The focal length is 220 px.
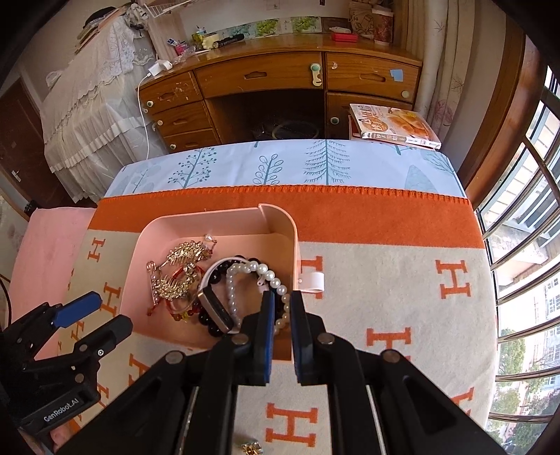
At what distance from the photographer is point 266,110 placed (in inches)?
40.81

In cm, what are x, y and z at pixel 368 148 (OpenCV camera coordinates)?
(13.3, -14.1, 28.3)

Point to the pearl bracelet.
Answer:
[275,283]

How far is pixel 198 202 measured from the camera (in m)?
0.272

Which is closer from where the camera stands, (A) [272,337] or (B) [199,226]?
(A) [272,337]

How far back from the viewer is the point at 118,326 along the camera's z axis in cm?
11.4

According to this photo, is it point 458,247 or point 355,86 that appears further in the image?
point 355,86

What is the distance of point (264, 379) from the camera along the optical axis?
2.59 inches

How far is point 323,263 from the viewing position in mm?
209

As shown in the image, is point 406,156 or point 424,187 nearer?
point 424,187

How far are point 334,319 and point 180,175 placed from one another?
1.010 ft

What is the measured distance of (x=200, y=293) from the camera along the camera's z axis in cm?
16.5

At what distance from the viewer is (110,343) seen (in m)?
0.099

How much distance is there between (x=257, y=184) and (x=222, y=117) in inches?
32.40

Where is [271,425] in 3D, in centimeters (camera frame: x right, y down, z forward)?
(-0.8, 16.7, 14.1)

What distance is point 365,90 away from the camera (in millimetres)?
575

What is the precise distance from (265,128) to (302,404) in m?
1.176

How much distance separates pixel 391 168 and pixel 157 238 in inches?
12.55
